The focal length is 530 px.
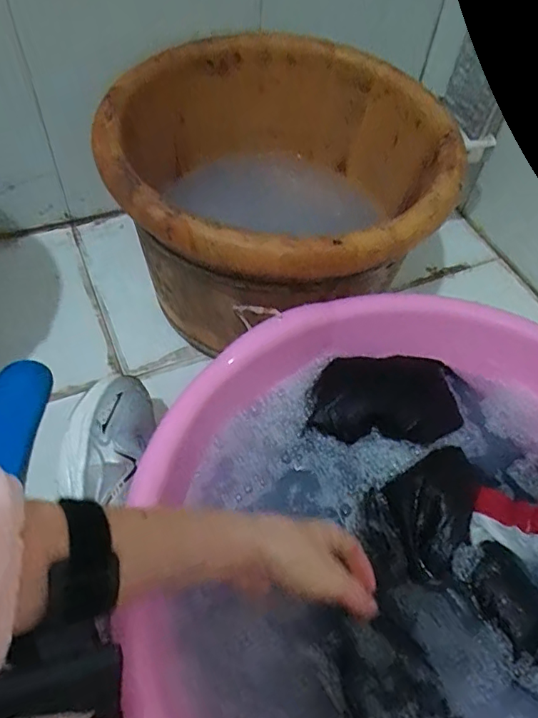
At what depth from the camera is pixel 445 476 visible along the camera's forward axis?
45.8 cm

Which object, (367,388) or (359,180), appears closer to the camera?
(367,388)

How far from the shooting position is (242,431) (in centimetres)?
48.1

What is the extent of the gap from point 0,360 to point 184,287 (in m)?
0.337

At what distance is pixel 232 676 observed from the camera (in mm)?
369

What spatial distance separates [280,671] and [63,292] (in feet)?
1.927

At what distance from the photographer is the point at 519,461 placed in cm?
48.9

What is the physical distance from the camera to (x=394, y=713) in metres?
0.371

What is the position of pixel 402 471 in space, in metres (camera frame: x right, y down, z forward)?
(0.118, 0.099, 0.471)

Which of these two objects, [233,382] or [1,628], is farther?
[233,382]

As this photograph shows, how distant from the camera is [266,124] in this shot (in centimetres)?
81.2

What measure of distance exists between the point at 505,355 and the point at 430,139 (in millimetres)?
264

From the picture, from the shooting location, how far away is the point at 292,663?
1.247 feet

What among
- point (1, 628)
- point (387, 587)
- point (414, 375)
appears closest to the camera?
point (1, 628)

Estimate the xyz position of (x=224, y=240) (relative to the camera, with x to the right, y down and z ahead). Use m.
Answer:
(-0.038, -0.101, 0.455)

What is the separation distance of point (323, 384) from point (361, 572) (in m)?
0.182

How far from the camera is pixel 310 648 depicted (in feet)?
1.266

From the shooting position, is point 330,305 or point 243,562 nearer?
point 243,562

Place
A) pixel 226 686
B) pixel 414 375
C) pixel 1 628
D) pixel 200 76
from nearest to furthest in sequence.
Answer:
pixel 1 628 < pixel 226 686 < pixel 414 375 < pixel 200 76

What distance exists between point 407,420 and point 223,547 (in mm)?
243

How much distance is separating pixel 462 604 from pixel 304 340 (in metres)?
0.251

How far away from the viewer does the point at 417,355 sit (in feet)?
1.754

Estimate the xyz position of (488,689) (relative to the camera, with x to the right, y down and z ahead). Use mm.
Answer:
(159, 240, 387)
